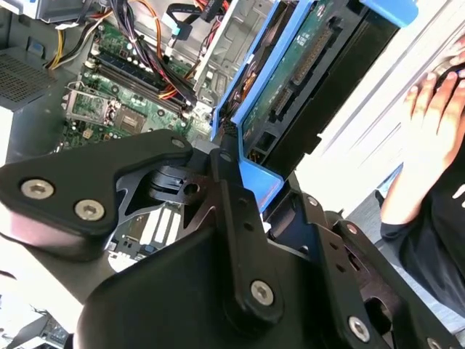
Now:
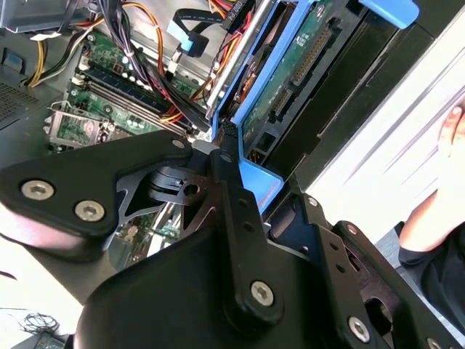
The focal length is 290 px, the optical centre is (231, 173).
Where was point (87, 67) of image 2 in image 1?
[98, 52]
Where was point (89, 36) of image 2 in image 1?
[99, 26]
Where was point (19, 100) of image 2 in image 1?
[42, 80]
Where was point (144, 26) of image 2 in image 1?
[145, 18]
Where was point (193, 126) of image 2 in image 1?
[187, 103]
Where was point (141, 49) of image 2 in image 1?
[142, 36]
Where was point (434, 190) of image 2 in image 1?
[400, 162]
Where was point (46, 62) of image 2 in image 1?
[64, 49]
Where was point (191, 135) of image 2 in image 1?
[185, 111]
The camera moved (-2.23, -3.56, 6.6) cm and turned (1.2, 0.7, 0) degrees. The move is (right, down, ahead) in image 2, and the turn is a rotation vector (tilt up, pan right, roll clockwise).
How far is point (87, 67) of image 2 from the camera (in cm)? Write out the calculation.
In image 1: (98, 52)
Lens distortion: small
With the camera's turn undone = (98, 52) rotated by (-1.2, -0.7, 0) degrees = (95, 58)
Disparity in y = 58 - 67 = -9 px, too small to triangulate
Depth ≈ 32.8 cm
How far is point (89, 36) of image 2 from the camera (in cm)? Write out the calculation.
In image 1: (99, 26)
Lens distortion: small
With the camera's turn undone = (99, 26) rotated by (-1.2, -0.7, 0) degrees = (96, 33)
Disparity in x = 96 - 89 = 7 px, too small to triangulate
Depth ≈ 32.2 cm
